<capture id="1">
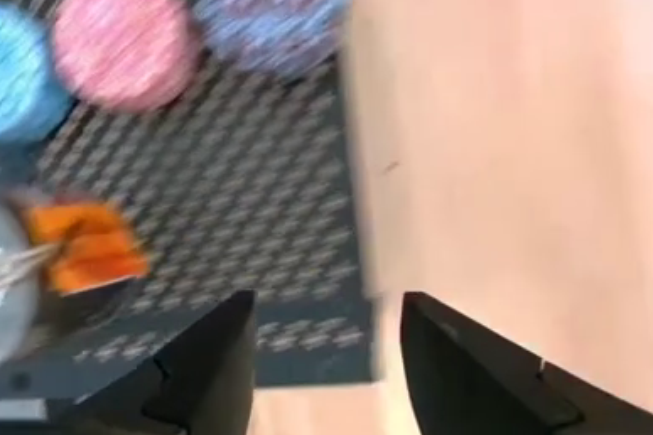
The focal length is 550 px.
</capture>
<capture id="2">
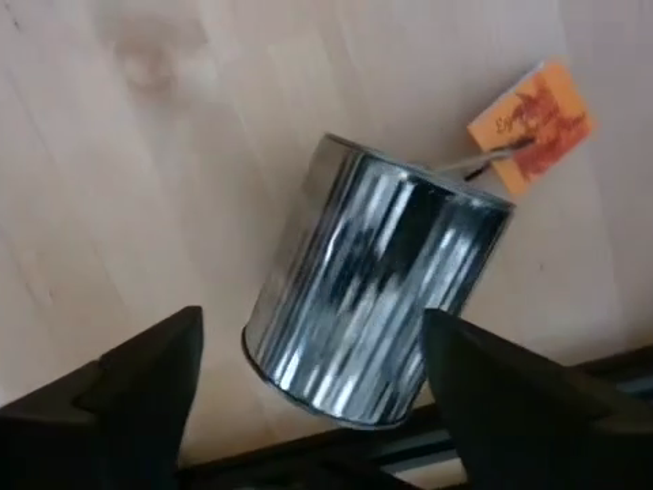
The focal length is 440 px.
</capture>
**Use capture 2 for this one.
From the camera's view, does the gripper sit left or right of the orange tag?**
left

